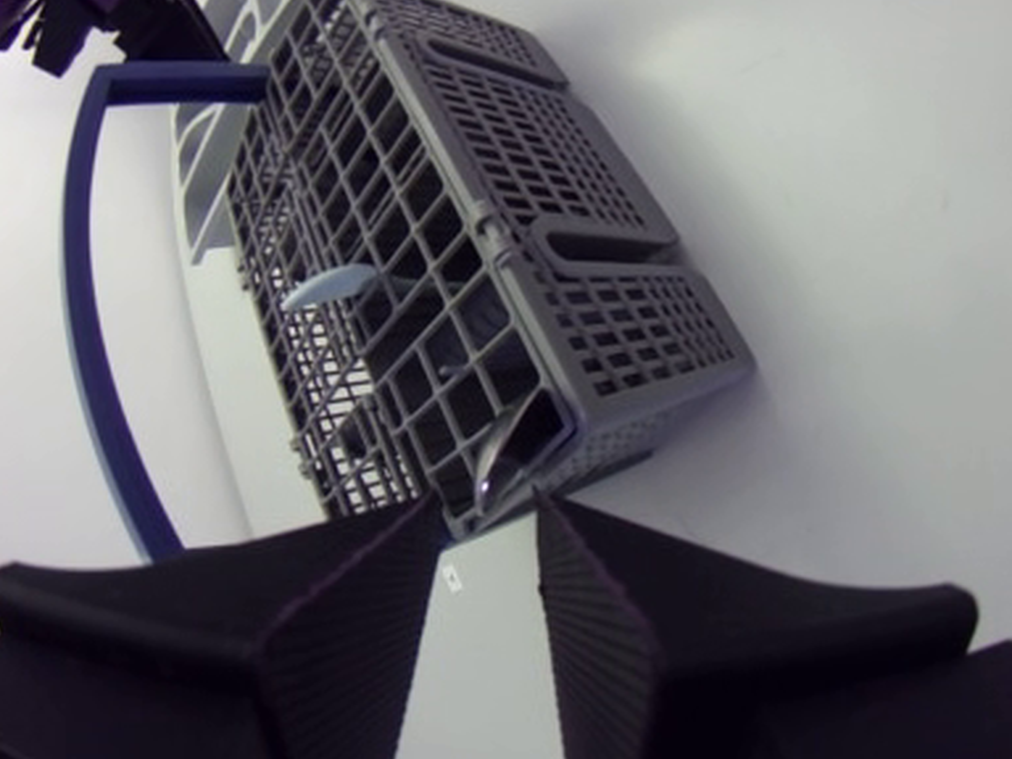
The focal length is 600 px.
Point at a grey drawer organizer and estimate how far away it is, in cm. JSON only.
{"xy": [496, 378], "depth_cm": 16.4}
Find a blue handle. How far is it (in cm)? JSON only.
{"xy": [140, 83], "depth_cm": 20.1}
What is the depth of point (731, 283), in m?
0.229
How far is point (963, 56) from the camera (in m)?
0.147
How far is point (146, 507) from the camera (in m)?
0.129
